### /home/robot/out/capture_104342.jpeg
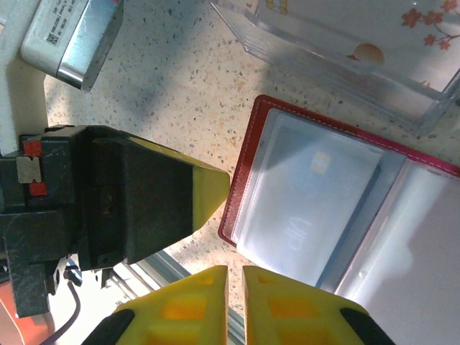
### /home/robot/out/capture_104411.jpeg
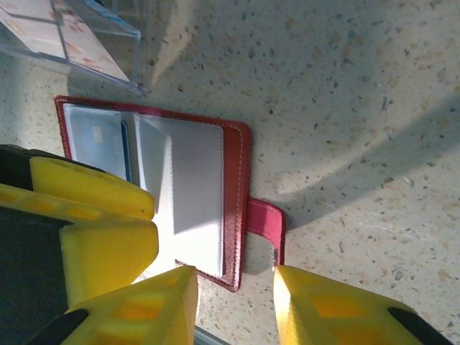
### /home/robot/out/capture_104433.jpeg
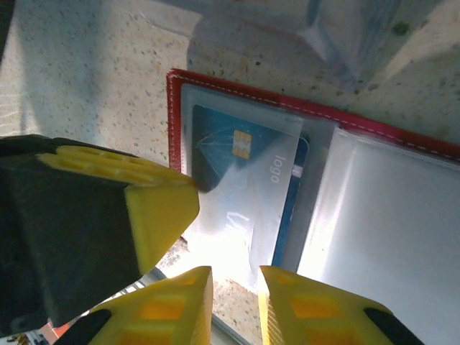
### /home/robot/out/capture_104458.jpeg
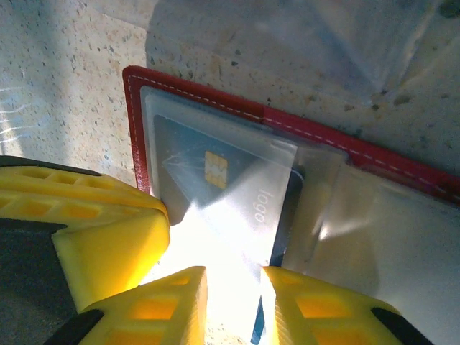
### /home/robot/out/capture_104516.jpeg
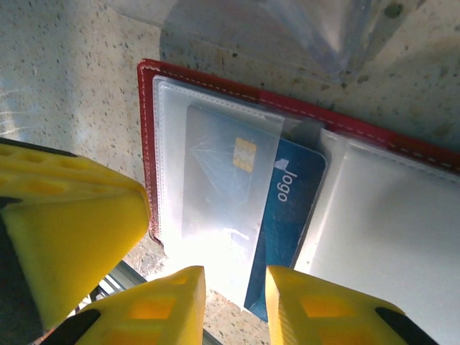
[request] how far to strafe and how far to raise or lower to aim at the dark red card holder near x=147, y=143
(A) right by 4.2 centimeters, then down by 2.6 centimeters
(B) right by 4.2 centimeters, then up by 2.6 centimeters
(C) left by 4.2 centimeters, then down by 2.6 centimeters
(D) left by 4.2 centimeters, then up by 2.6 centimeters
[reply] (D)
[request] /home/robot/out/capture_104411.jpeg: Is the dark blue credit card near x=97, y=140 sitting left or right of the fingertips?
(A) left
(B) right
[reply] (A)
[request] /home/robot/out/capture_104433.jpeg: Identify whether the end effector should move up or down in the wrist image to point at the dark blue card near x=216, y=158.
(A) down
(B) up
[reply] (B)
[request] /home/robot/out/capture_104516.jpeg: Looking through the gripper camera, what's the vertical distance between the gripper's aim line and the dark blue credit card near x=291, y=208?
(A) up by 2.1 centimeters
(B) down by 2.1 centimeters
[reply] (A)
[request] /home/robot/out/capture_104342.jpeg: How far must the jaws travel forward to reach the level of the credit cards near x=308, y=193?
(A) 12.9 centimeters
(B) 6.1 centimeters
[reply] (B)
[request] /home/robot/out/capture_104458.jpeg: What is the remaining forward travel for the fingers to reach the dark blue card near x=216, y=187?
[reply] 0.8 centimeters.
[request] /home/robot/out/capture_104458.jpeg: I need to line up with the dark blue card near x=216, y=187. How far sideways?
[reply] Left by 0.6 centimeters.
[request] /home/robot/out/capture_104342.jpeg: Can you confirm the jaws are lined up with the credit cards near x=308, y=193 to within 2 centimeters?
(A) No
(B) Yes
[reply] (A)
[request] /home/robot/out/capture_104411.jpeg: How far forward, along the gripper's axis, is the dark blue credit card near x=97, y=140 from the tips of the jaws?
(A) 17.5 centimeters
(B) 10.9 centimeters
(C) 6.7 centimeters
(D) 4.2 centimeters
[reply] (B)
